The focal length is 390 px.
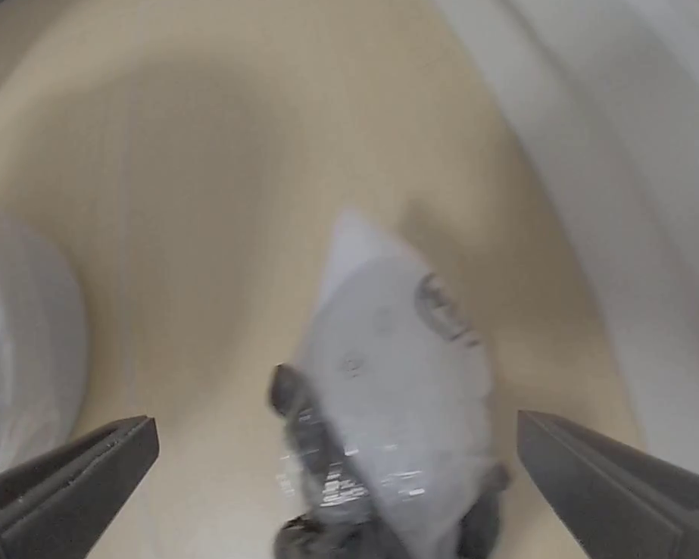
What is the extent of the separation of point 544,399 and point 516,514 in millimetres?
59

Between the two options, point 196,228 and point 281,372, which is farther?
point 196,228

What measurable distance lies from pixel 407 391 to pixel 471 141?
0.174m

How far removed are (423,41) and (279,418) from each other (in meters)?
0.273

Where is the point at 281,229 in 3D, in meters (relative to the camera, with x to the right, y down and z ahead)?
(-0.040, -0.029, 0.225)

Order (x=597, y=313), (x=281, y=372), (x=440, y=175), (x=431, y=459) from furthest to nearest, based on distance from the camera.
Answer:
1. (x=440, y=175)
2. (x=597, y=313)
3. (x=281, y=372)
4. (x=431, y=459)

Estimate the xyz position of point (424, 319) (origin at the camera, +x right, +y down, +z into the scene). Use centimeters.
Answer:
(2.4, 1.3, 12.7)

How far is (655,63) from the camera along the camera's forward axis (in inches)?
3.65

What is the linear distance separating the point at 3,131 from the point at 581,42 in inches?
17.74

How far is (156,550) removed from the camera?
17.6 cm

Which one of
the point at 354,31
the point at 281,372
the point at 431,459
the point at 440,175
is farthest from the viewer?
the point at 354,31

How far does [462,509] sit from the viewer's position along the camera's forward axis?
0.410 ft

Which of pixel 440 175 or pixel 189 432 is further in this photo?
pixel 440 175

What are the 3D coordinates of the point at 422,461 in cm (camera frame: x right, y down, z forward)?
(2.3, 5.8, 11.9)

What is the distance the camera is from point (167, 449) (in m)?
0.194

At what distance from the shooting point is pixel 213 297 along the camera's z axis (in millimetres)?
216

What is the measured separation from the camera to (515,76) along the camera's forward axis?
19.8 centimetres

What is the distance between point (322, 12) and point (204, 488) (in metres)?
0.345

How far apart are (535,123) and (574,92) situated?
51 millimetres

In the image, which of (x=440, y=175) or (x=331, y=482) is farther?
(x=440, y=175)

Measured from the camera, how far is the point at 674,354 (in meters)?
0.135

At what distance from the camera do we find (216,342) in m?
0.209

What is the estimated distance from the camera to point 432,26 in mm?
265
